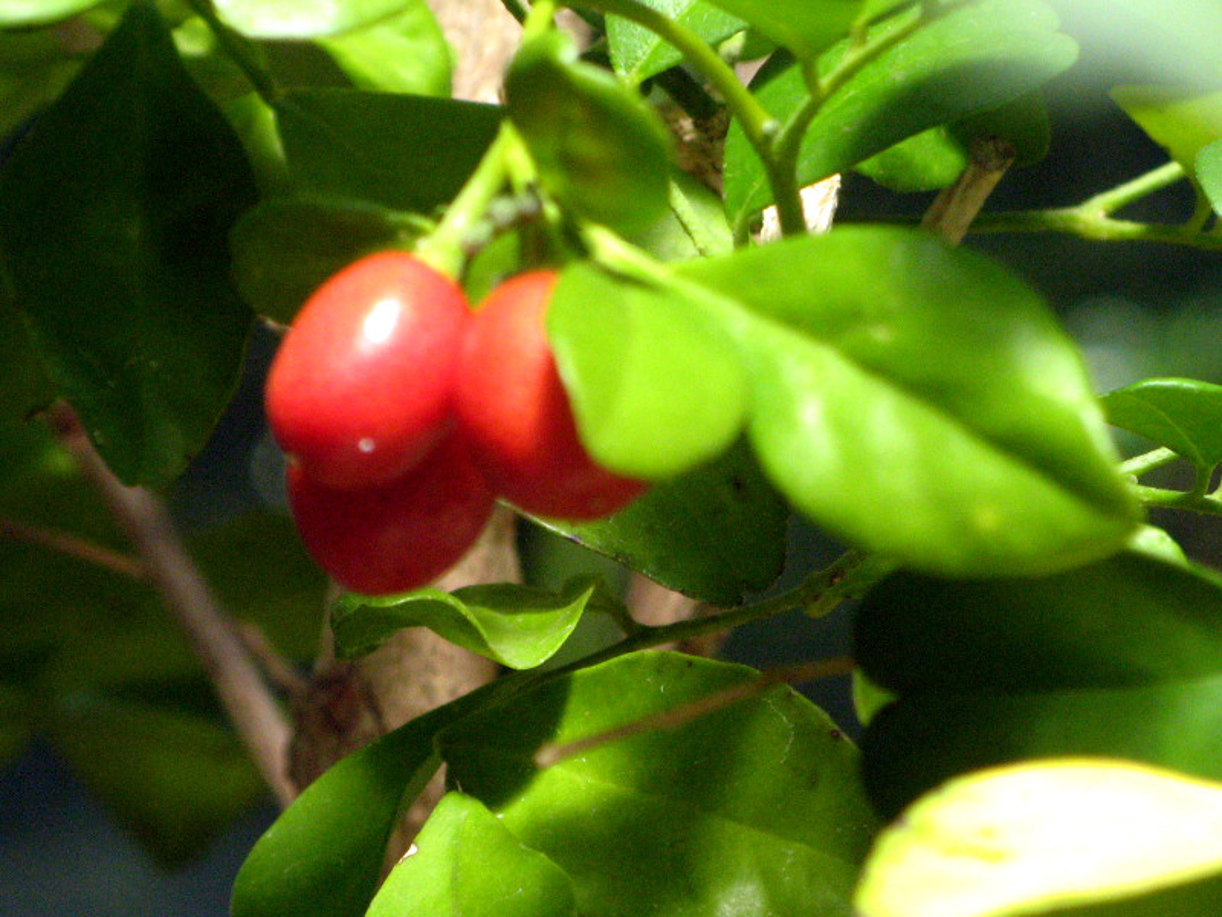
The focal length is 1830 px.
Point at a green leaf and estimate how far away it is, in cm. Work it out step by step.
Location: (921, 401)
Opposite edges: (711, 259), (1114, 547)
Size in pixels = √((1114 - 711)² + (547 - 259)²) = 495 px
Physical size ≈ 2.4 cm
Depth = focal length × physical size / size in pixels = 1830 × 2.4 / 495 = 8.9 cm
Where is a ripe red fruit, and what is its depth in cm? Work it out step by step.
Location: (529, 411)
Opposite edges: (489, 295), (568, 518)
Size in pixels = √((568 - 489)² + (518 - 295)²) = 237 px
Physical size ≈ 1.2 cm
Depth = focal length × physical size / size in pixels = 1830 × 1.2 / 237 = 9.3 cm
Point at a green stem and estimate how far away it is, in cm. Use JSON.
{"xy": [466, 210], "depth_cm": 9.9}
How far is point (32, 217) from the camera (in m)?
0.133
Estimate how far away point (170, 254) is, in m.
0.132
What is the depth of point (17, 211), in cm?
13.3
